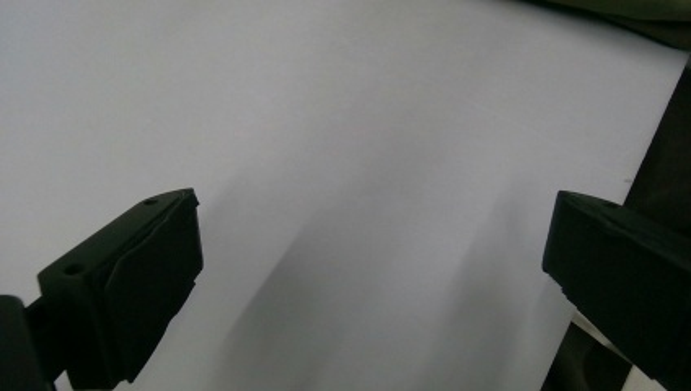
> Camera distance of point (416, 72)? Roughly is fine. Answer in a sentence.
Along the camera's viewing axis, point (416, 72) is 15 cm out.
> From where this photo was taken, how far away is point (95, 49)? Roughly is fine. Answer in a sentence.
Looking through the camera, point (95, 49) is about 16 cm away.
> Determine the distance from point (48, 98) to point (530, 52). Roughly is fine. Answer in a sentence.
The direct distance between point (48, 98) and point (530, 52) works out to 21 cm.
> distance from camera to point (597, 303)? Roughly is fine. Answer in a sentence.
In this image, the depth of point (597, 303) is roughly 8 cm.
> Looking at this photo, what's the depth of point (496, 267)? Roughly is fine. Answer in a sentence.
From where the picture was taken, point (496, 267) is about 12 cm away.
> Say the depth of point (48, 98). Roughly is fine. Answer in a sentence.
From where the picture was taken, point (48, 98) is about 15 cm away.
